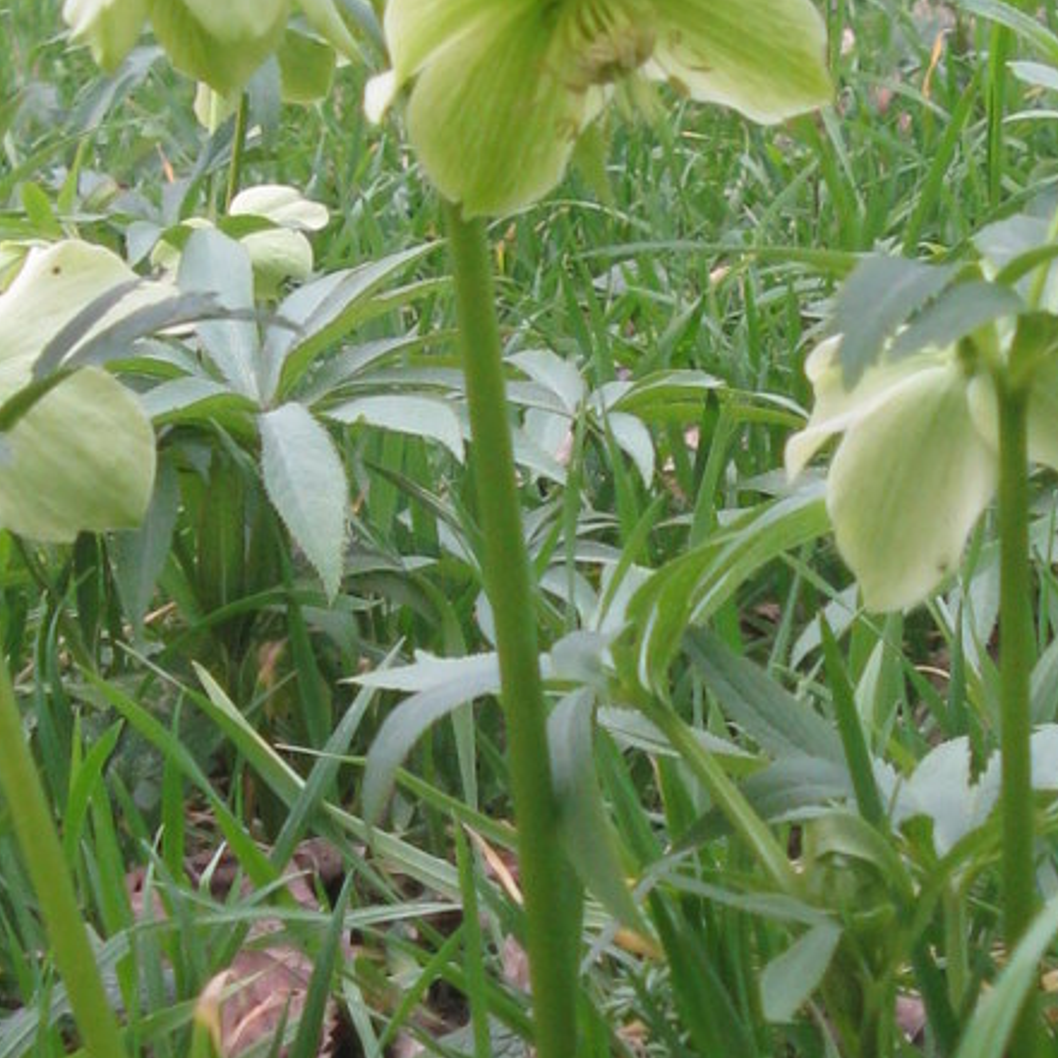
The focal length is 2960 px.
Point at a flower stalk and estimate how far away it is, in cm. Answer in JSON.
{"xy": [519, 713], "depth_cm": 36.0}
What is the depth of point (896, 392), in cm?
36.1
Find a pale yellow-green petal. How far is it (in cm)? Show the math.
Pixel: (910, 488)
Opposite edges: (879, 610), (941, 363)
Apparent span = √((941 - 879)² + (610 - 363)²) = 255 px
True span ≈ 3.1 cm
Distance = focal length × true span / apparent span = 2960 × 3.1 / 255 = 36.0 cm
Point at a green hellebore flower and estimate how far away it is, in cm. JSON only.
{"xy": [603, 25], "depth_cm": 36.0}
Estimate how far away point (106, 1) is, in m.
0.37
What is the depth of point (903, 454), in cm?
36.0
